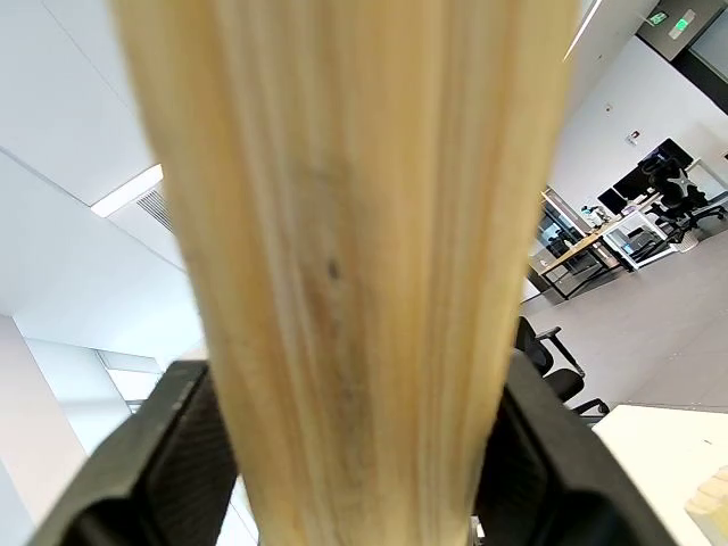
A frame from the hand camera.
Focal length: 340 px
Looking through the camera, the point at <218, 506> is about 7.1 cm away.
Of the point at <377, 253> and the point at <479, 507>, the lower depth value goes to the point at <377, 253>.
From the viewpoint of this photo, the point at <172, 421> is 6.1 cm away.
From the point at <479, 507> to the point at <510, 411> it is 2.3 cm.
